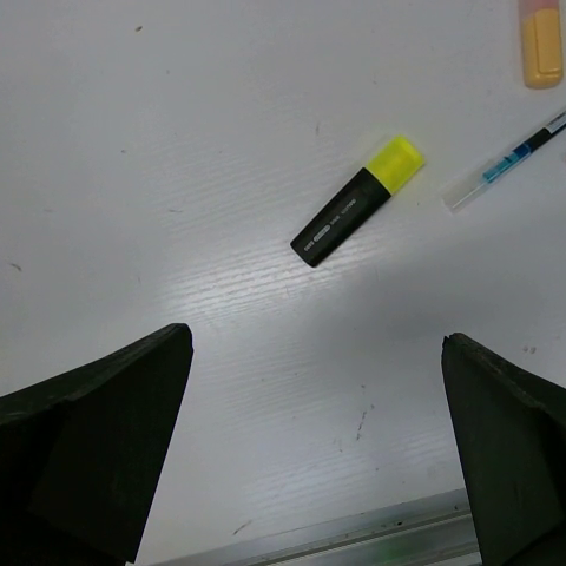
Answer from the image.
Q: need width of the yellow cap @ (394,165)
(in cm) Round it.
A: 3 cm
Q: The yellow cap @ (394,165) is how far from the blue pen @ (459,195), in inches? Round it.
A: 2 in
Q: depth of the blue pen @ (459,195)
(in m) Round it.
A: 0.32 m
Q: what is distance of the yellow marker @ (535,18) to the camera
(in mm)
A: 299 mm
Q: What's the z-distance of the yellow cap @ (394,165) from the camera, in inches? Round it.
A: 12 in
